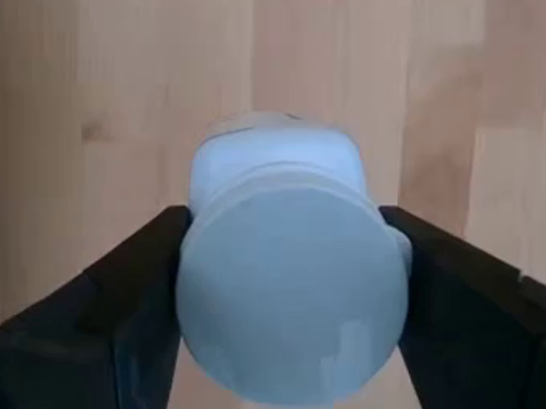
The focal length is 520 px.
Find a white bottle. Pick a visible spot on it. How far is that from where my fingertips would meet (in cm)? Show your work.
Where the fingertips would meet: at (283, 228), depth ≈ 10.9 cm
White bottle: at (292, 269), depth ≈ 8.4 cm
Forward = object depth - fingertip depth = 8.4 - 10.9 = -2.5 cm
Right of the fingertips ≈ -0.1 cm
Down from the fingertips ≈ 0.2 cm
Distance = sqrt(forward^2 + right^2 + down^2) = sqrt((-2.5)^2 + (-0.1)^2 + 0.2^2) = 2.5 cm
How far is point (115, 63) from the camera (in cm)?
28.2
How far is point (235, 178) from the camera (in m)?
0.093
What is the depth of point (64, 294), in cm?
6.6
